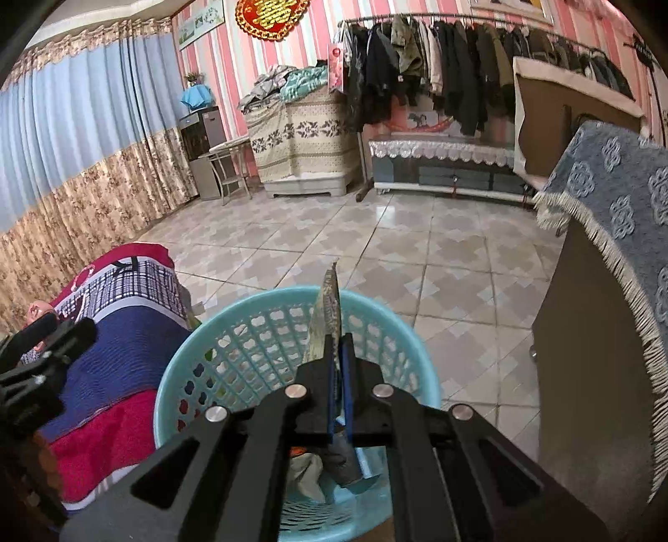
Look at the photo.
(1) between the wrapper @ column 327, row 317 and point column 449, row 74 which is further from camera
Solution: point column 449, row 74
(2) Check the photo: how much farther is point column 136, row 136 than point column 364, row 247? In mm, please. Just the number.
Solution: 504
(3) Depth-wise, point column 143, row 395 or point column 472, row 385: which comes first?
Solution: point column 143, row 395
